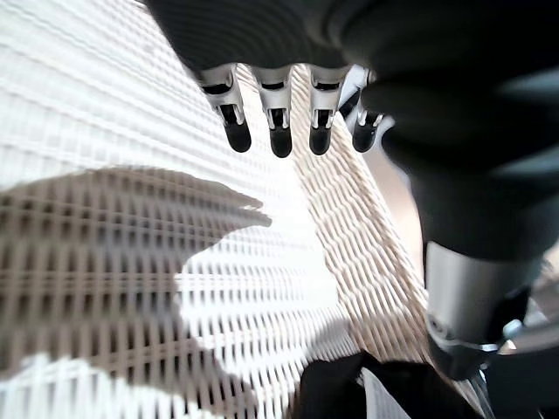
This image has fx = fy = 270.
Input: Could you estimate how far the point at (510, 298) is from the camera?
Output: 6.3 centimeters.
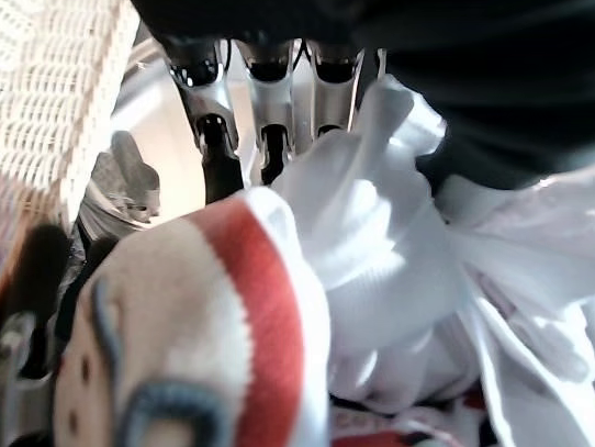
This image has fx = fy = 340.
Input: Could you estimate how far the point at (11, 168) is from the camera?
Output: 22.9 centimeters.
